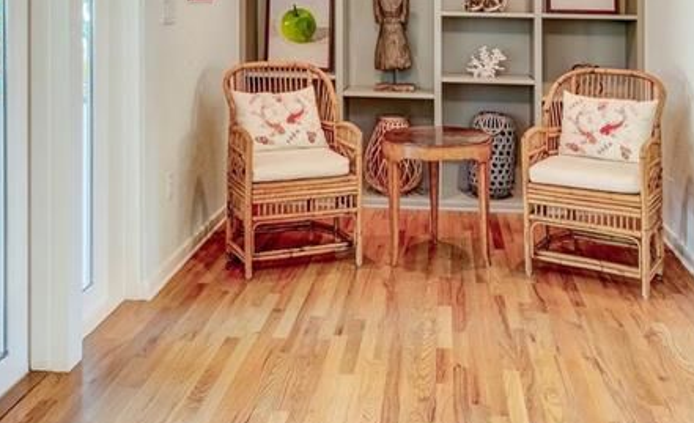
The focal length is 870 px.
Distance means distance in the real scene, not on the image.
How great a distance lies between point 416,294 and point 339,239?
2.91 feet

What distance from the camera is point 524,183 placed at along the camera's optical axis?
4319 mm

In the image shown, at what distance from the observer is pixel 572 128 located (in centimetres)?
452

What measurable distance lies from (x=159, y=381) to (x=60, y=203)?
705 millimetres

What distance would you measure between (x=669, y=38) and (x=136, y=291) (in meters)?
3.15

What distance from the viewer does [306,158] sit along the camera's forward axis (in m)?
4.42

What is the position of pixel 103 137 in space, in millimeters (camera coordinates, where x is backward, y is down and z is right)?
(-3641, -315, -1027)

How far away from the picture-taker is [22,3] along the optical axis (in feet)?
9.33

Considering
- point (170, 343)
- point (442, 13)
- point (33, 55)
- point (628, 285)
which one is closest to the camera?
point (33, 55)

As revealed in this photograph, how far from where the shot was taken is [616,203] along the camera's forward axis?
4.09 meters

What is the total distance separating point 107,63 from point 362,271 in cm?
164

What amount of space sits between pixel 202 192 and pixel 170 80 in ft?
2.78

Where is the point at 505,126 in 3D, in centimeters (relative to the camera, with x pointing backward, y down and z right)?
(-562, -56, 103)

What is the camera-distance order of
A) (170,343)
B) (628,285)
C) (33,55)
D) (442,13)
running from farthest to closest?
1. (442,13)
2. (628,285)
3. (170,343)
4. (33,55)

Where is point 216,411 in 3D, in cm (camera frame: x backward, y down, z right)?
(-286, 63, -42)

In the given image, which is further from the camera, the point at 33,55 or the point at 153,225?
the point at 153,225

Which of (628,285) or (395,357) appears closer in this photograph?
(395,357)

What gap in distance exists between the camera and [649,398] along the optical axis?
2.98m

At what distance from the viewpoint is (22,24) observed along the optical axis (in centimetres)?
285

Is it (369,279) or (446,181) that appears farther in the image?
(446,181)

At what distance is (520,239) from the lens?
5017 mm

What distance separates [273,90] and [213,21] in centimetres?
54

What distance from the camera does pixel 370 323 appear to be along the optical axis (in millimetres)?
3697
